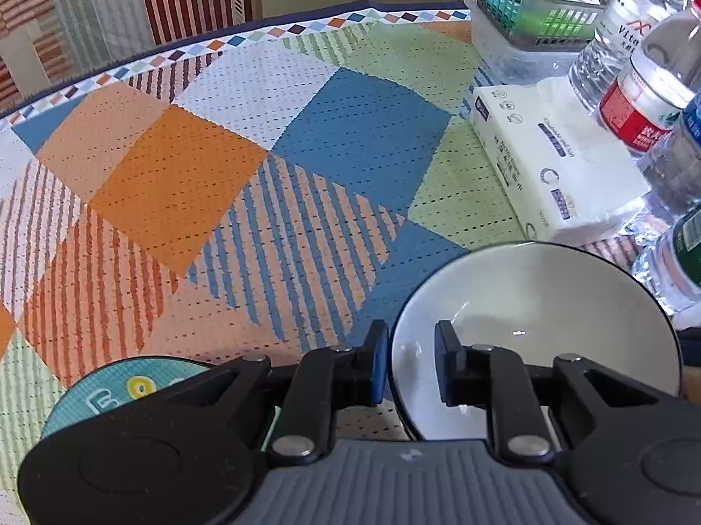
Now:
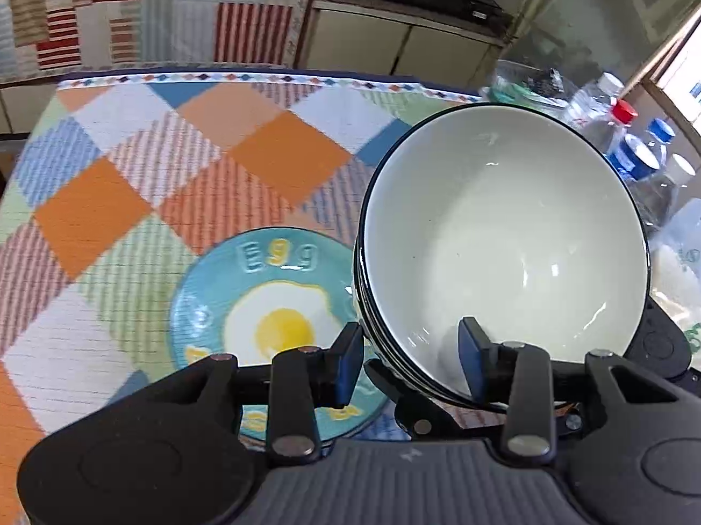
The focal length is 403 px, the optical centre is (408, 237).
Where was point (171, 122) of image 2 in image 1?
[32, 175]
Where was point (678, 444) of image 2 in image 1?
on the gripper
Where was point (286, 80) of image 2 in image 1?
[176, 57]
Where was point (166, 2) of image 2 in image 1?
[85, 1]
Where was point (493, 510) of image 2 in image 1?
on the gripper
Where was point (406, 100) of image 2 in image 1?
[355, 36]
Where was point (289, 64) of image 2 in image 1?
[241, 23]
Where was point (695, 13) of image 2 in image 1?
out of view
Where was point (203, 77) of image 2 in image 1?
[73, 91]
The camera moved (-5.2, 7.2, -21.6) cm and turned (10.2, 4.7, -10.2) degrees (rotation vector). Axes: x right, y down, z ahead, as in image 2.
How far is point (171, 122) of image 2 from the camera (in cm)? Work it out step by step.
In image 1: (32, 175)
Lens distortion: too large to triangulate
Depth by eye ≈ 44.9 cm
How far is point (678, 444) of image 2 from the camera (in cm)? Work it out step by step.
In image 1: it moves with the camera, so can't triangulate
Depth by eye ≈ 5.2 cm
